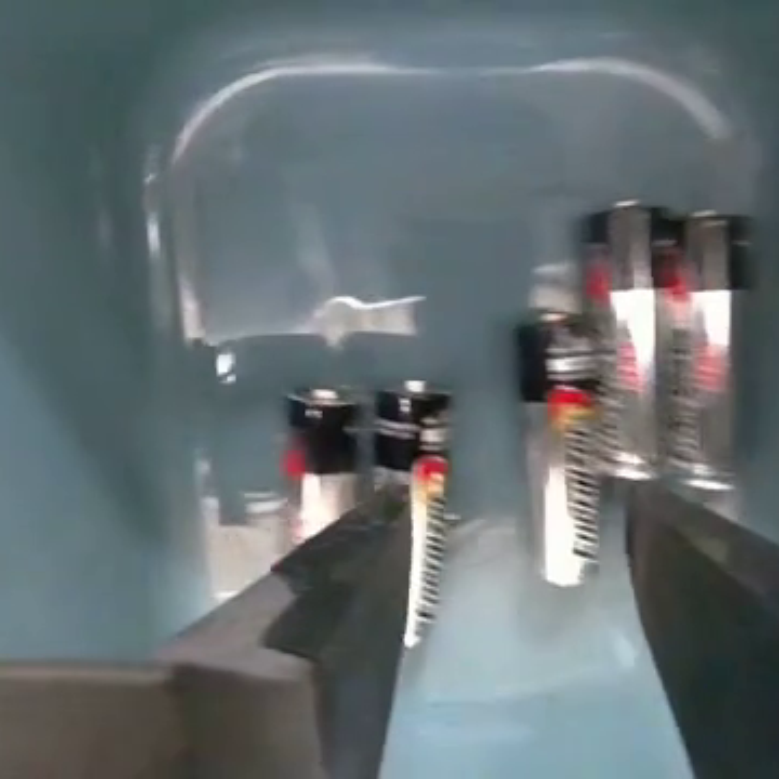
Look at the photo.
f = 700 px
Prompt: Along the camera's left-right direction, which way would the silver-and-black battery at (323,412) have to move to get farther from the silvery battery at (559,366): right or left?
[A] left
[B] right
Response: A

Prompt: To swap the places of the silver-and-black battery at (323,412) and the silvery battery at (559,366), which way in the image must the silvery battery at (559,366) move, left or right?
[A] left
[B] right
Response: A

